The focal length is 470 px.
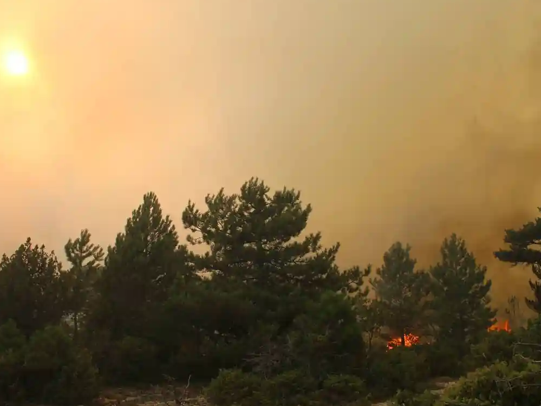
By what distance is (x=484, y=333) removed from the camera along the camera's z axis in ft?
72.4

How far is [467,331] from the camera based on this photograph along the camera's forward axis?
102 ft

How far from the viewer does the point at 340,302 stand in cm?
1783

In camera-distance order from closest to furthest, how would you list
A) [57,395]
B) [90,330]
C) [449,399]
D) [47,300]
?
1. [449,399]
2. [57,395]
3. [47,300]
4. [90,330]

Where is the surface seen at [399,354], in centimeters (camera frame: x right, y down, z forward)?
(482, 567, 1779)

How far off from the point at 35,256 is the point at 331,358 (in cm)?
1181

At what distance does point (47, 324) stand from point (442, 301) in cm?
2490

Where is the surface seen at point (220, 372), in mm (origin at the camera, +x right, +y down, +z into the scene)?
(-1737, 5789, 15842)

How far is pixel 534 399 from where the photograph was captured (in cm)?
686

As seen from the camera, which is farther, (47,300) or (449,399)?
(47,300)

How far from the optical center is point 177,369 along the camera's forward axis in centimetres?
2040

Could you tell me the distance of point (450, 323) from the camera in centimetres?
3099

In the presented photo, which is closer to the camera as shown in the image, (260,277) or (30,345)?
(30,345)

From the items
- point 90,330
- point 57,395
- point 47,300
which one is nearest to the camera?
point 57,395

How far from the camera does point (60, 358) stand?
48.1 feet

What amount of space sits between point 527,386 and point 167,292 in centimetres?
1706

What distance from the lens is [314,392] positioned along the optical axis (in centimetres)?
1513

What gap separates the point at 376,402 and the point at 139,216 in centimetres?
1375

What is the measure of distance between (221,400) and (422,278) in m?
23.7

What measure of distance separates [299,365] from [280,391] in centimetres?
219

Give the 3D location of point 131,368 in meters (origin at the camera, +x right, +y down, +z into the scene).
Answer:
(-5.81, 6.93, 19.15)

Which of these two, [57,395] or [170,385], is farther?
[170,385]

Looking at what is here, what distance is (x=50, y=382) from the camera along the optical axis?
14.2 m
